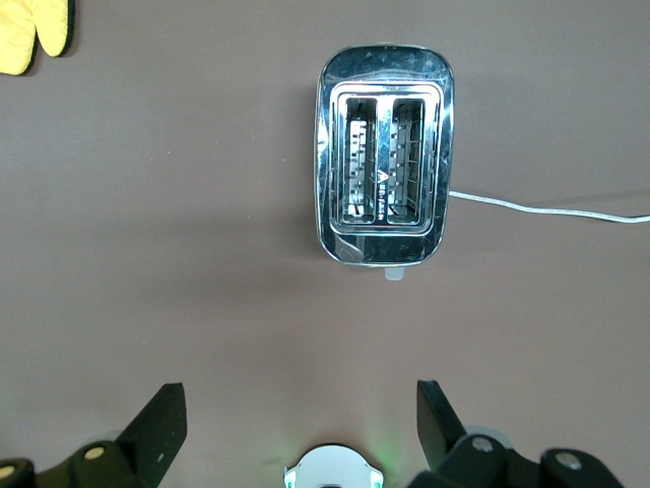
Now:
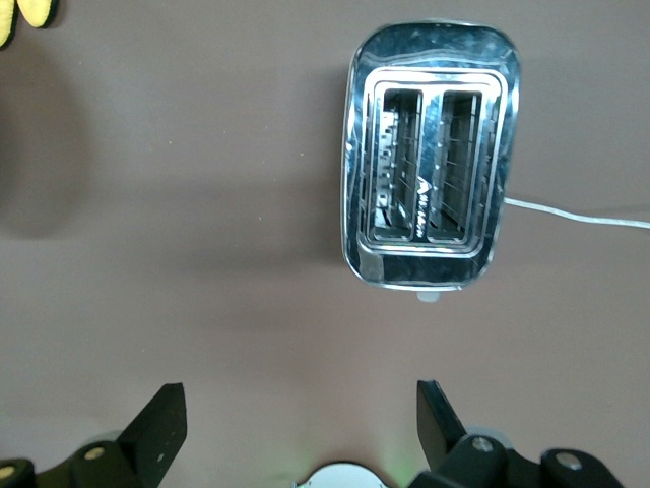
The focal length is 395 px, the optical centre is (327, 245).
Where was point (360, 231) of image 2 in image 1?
[331, 217]
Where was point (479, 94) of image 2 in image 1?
[423, 101]
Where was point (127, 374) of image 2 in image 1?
[128, 367]
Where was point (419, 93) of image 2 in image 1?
[375, 101]
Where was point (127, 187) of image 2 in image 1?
[130, 193]
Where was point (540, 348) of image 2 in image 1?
[503, 328]
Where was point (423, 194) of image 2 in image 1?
[381, 184]
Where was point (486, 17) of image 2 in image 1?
[436, 41]
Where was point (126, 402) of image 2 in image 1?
[127, 393]
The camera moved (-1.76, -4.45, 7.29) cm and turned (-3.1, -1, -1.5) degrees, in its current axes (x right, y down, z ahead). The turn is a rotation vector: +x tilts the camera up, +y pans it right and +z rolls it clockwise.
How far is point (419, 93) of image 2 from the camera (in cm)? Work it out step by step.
Match in image 1: (375, 101)
Lens distortion: small
Corrected for the turn = (375, 101) rotated by (3.1, 1, 1.5) degrees = (387, 77)
Disparity in x = 387 - 419 = -32 px
Pixels from centre = 387 - 327 = 60 px
Depth = (focal length × move right - pixels from centre × move ahead) / disparity = (395 × (-1.76) - 60 × 7.29) / (-32) = (-695.2 - 437.4) / (-32) = -1132.6 / (-32) = 35.4 cm
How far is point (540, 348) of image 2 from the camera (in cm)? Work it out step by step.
Match in image 1: (503, 328)
Lens distortion: small
Corrected for the turn = (503, 328) rotated by (3.1, 1, 1.5) degrees = (508, 311)
Disparity in y = 311 - 348 = -37 px
Pixels from centre = 311 - 245 = 66 px
Depth = (focal length × move down - pixels from centre × move ahead) / disparity = (395 × (-4.45) - 66 × 7.29) / (-37) = (-1757.75 - 481.14) / (-37) = -2238.89 / (-37) = 60.5 cm
